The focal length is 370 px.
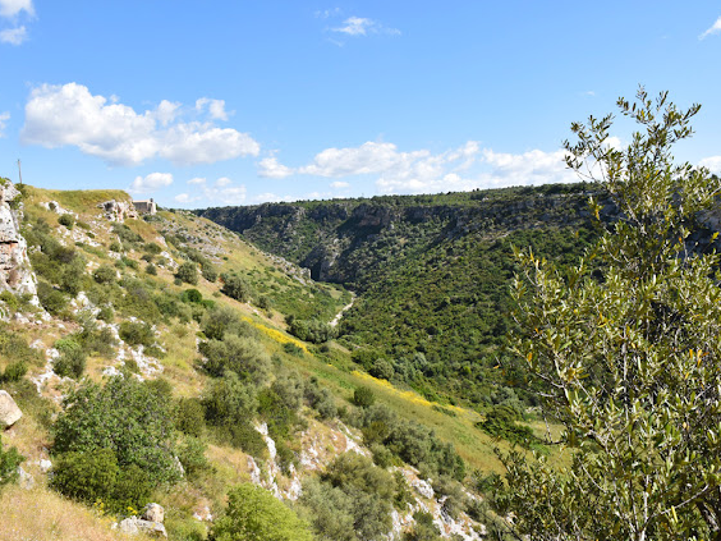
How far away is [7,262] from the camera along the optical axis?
1557cm

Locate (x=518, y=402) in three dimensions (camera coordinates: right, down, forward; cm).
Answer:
(2116, 1766, 4919)

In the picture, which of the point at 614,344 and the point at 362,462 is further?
the point at 362,462

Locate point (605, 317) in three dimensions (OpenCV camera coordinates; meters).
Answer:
(3.20, 0.62, 4.77)

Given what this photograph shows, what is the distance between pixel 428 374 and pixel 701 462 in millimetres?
50594

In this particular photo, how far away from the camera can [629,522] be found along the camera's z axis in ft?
12.2

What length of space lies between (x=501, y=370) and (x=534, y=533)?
2677 mm

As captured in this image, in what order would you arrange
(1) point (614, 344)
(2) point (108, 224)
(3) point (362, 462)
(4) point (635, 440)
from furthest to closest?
(2) point (108, 224) > (3) point (362, 462) > (1) point (614, 344) > (4) point (635, 440)

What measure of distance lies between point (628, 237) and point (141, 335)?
19678 mm

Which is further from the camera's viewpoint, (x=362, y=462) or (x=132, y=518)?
(x=362, y=462)

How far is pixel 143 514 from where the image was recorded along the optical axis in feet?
29.8

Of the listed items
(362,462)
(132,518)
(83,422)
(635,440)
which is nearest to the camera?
(635,440)

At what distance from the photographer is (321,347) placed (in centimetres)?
4283

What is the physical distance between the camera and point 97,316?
18.3 meters

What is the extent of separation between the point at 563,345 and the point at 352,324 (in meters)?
68.8

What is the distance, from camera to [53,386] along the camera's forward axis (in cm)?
1283

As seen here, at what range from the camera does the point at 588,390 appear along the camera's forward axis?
14.8ft

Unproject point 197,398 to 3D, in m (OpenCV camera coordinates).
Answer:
(-6.92, 5.46, 15.99)

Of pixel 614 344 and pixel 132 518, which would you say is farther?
pixel 132 518

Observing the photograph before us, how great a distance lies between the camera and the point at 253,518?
909 cm

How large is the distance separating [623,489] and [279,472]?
47.0 feet

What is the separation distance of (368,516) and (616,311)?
14.0m

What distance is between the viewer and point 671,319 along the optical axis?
5490 millimetres
